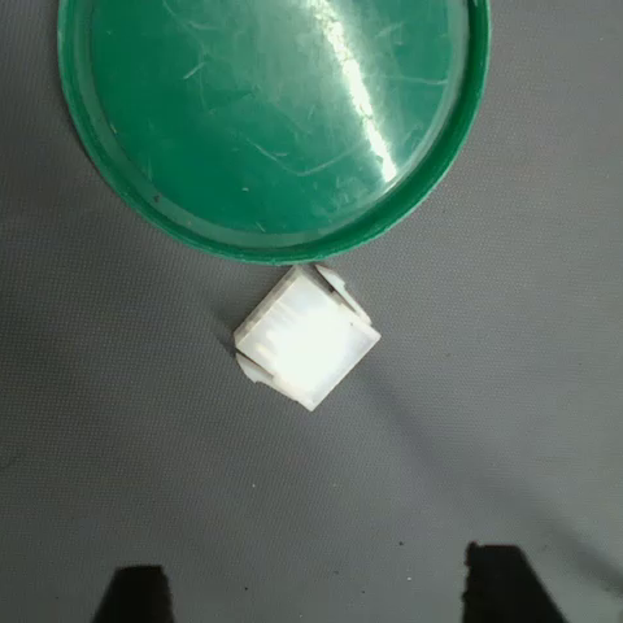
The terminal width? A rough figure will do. 0.03 m
